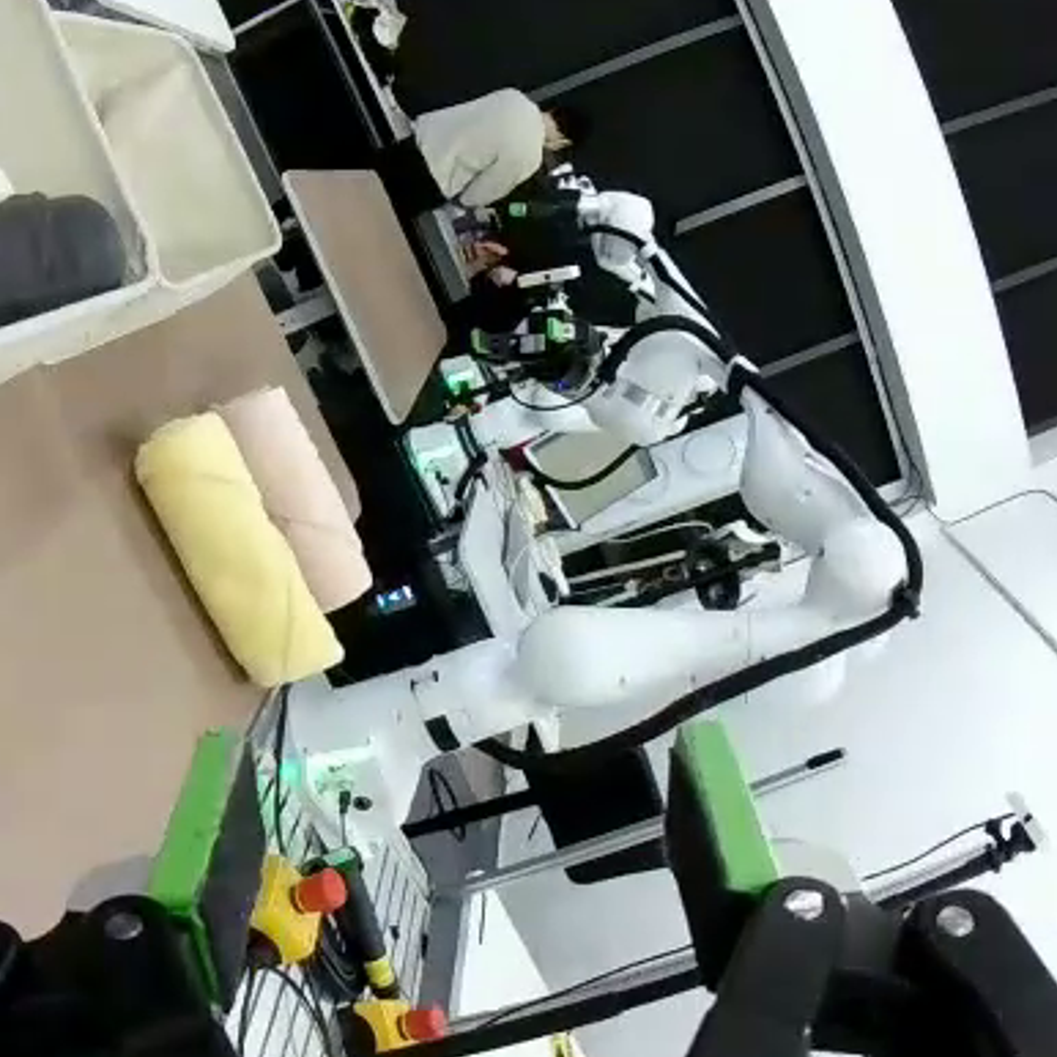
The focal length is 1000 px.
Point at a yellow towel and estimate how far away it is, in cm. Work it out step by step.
Position in the image: (195, 483)
Endpoints: (168, 425), (298, 678)
Apparent size = √((298 - 168)² + (678 - 425)²) = 284 px
True size ≈ 21.3 cm
Distance = focal length × true size / apparent size = 1000 × 21.3 / 284 = 75.0 cm
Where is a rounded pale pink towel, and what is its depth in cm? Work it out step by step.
Position in the image: (305, 505)
Endpoints: (250, 396), (353, 601)
Apparent size = √((353 - 250)² + (601 - 396)²) = 229 px
True size ≈ 20.8 cm
Distance = focal length × true size / apparent size = 1000 × 20.8 / 229 = 90.8 cm
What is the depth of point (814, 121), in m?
3.73
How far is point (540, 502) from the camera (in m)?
2.94
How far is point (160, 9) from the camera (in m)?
1.19
